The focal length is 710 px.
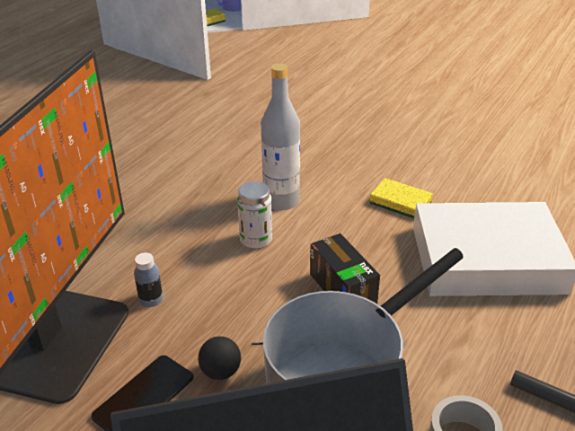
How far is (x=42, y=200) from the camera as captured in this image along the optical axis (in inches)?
41.13

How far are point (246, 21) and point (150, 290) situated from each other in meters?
1.209

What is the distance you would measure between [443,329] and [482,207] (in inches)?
11.34

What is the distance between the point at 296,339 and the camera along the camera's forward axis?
1126mm

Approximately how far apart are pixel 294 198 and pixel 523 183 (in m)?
0.500

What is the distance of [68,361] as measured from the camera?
111.9cm

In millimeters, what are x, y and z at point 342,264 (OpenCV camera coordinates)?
(94, 83, 1202)

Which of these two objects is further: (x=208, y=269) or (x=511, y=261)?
(x=208, y=269)

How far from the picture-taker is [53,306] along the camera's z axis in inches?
44.95

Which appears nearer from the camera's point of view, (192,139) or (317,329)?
(317,329)

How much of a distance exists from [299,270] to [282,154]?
9.09 inches

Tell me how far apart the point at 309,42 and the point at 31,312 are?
1.318 metres

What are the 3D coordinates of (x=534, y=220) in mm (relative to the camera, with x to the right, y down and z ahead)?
(460, 9, 1316)

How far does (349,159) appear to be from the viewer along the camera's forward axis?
1.599 meters

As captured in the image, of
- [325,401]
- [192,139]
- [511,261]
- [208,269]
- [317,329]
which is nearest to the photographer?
[325,401]

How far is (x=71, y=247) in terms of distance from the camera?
3.762 feet

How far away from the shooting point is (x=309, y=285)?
1268 millimetres

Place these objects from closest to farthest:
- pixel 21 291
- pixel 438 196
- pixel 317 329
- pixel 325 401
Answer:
pixel 325 401 → pixel 21 291 → pixel 317 329 → pixel 438 196

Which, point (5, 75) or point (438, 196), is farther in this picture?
point (5, 75)

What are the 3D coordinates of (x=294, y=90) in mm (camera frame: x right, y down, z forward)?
(18, -332, 1868)

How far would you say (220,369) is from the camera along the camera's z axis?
3.479 ft

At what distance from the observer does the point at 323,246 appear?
1.240m

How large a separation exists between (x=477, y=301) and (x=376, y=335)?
24.1 cm
